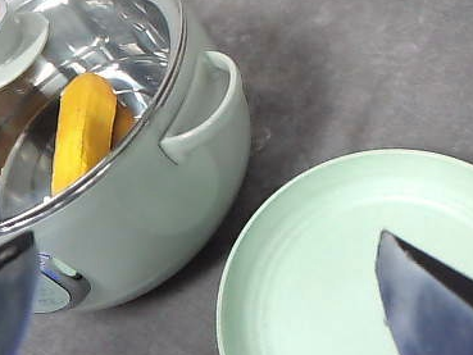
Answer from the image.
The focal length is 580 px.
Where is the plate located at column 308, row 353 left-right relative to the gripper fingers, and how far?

It comes to 1.4 centimeters right.

